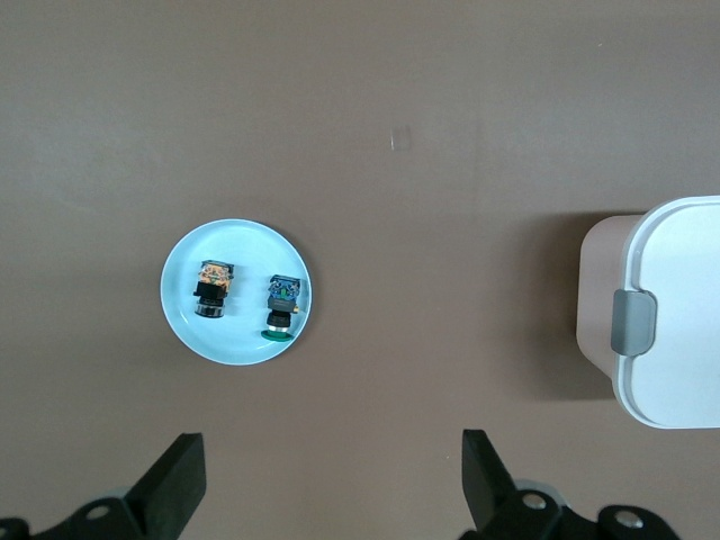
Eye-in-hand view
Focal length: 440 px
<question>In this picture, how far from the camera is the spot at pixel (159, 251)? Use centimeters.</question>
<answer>54.2cm.</answer>
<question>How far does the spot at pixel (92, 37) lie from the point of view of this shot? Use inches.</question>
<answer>Close to 19.6in.</answer>
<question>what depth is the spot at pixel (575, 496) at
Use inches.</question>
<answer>About 24.4in.</answer>
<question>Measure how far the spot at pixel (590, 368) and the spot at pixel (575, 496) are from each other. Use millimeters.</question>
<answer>Close to 195mm.</answer>
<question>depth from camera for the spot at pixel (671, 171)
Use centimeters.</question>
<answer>The depth is 54.8cm.</answer>
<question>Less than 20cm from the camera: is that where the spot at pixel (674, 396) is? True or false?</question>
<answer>False.</answer>
